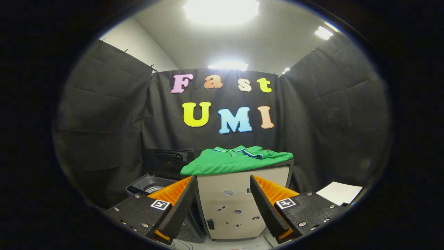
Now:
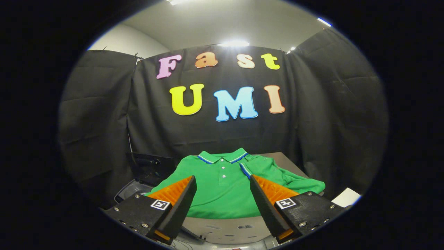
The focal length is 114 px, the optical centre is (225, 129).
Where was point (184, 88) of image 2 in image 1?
[194, 104]
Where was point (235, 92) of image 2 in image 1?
[234, 111]
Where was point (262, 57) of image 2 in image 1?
[258, 81]
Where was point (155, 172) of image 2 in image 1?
[173, 166]
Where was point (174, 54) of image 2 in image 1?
[187, 73]
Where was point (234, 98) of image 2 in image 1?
[234, 116]
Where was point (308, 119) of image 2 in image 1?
[292, 132]
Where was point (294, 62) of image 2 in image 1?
[284, 85]
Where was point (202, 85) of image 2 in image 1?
[209, 103]
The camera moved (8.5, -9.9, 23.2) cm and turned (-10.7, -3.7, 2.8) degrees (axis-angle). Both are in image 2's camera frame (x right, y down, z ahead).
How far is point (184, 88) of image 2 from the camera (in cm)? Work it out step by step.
Match in image 1: (194, 104)
Lens distortion: too large to triangulate
Depth by eye ≈ 93.7 cm
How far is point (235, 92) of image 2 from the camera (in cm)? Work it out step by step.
Match in image 1: (234, 111)
Lens distortion: too large to triangulate
Depth by eye ≈ 91.6 cm
